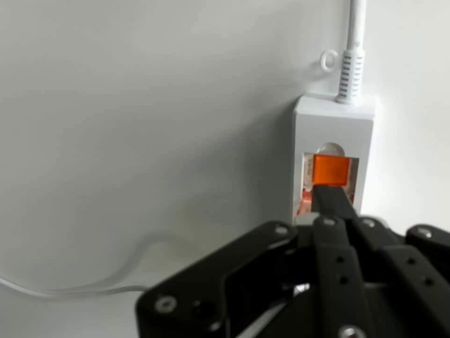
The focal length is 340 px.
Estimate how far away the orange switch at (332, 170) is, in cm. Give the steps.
Actual span ≈ 2.3 cm
Edges: (313, 168), (348, 172)
Span in the image = √((348 - 313)² + (172 - 168)²) = 35 px
Depth = focal length × actual span / span in the image = 340 × 2.3 / 35 = 22.3 cm
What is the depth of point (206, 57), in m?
0.247
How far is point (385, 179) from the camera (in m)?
0.255
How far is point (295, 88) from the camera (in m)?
0.241
